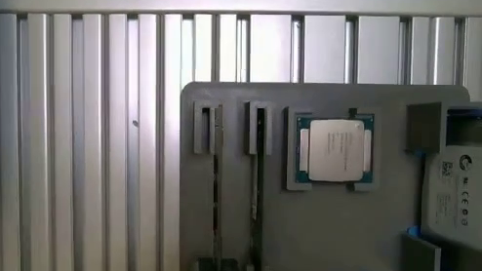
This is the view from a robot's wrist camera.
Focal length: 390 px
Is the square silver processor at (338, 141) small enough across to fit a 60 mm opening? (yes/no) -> yes
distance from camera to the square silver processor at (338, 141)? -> around 0.259 m
